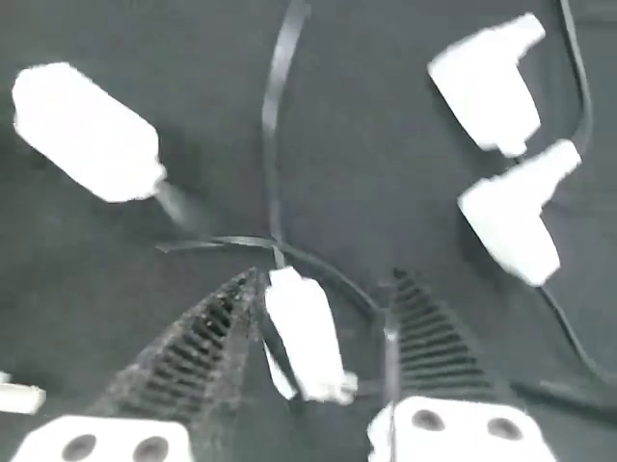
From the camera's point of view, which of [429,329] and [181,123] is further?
[181,123]

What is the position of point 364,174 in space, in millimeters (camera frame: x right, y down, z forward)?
(21, -27, 205)

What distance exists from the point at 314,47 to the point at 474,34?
80 mm

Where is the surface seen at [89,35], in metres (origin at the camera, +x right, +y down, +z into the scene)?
(-0.089, -0.076, 0.168)

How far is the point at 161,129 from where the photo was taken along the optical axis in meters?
0.180

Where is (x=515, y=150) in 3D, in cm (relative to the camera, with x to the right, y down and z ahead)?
(9.4, -3.9, 20.9)

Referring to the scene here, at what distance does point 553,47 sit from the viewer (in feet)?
0.730

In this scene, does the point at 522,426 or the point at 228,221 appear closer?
the point at 522,426

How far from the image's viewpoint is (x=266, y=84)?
0.188 metres

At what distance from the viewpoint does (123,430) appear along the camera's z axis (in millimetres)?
73

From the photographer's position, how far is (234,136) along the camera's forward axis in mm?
187

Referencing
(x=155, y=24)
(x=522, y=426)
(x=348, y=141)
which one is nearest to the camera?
(x=522, y=426)

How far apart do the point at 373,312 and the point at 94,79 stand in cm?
15.8

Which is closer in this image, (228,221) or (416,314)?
(416,314)

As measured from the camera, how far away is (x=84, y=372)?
185 millimetres

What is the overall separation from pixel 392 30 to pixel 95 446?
193 mm

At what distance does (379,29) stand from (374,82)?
0.023 meters

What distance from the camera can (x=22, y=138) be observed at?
167 millimetres

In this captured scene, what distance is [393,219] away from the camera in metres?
0.212

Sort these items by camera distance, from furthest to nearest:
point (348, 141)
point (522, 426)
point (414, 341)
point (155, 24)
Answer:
point (348, 141) → point (155, 24) → point (414, 341) → point (522, 426)

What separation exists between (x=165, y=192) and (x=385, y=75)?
11.2 centimetres

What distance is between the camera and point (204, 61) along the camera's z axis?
0.180 meters

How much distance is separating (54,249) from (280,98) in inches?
4.40
